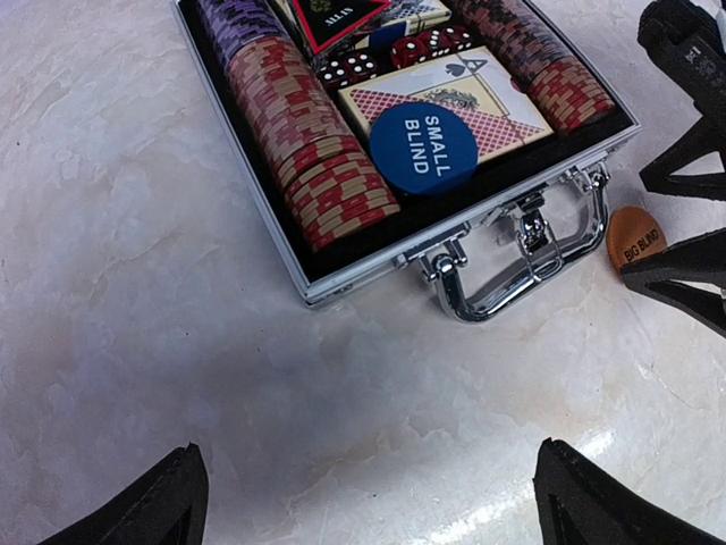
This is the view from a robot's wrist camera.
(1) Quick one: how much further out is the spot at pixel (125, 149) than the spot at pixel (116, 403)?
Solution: Relative to the spot at pixel (116, 403), the spot at pixel (125, 149) is further back by 34 mm.
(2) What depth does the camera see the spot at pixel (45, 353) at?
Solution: In this image, the depth of the spot at pixel (45, 353) is roughly 160 mm.
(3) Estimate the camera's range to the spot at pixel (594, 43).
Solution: In this image, the depth of the spot at pixel (594, 43) is roughly 240 mm.
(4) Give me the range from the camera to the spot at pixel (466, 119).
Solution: Looking through the camera, the spot at pixel (466, 119) is about 176 mm away.
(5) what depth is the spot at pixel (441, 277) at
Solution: Along the camera's viewing axis, the spot at pixel (441, 277) is 158 mm out.
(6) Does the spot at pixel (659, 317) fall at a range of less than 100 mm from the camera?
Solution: no
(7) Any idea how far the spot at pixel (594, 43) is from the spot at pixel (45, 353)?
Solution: Between the spot at pixel (594, 43) and the spot at pixel (45, 353), the distance is 417 mm.
